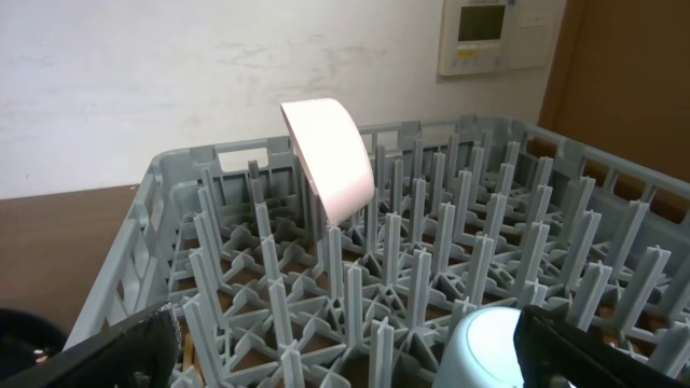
displacement to the small blue cup at [485, 345], fingertip origin, gripper axes
In cm, please. Answer in JSON. Count right and up and forward as positive.
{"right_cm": 7.1, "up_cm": -6.9, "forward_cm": 5.3}
Quick sanity check: is the white-pink bowl at [329, 156] closer than 10 centimeters to the end effector tips? Answer in JSON.
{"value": false}
